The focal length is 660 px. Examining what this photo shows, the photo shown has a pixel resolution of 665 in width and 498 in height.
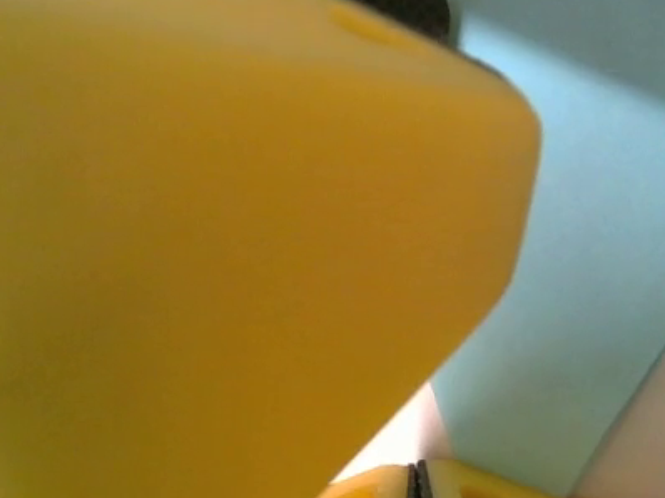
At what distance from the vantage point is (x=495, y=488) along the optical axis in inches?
3.05

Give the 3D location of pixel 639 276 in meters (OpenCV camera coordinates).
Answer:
(0.030, 0.003, 0.062)

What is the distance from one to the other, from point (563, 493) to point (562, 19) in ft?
0.175

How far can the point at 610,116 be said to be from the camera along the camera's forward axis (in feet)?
0.200

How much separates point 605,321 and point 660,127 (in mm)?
21

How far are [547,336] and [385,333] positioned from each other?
39mm

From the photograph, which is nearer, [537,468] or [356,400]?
[356,400]

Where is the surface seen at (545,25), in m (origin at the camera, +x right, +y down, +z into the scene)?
(0.021, -0.022, 0.064)

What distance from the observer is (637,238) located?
2.43 inches

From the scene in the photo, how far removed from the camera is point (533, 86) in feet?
0.217

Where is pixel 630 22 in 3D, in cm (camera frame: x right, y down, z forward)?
(2.7, -2.1, 5.8)

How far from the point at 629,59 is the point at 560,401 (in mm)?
38

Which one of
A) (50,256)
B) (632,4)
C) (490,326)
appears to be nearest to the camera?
(50,256)

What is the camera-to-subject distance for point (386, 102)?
0.034m

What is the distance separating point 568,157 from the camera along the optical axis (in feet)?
0.214

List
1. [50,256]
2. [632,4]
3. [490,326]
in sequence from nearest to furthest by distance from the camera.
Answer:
[50,256] → [632,4] → [490,326]

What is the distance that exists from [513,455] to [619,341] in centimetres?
2.3

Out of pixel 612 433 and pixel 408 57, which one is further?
pixel 612 433

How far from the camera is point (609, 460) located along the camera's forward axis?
7.0 centimetres

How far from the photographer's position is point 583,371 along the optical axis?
69 millimetres

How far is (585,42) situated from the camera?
61 mm
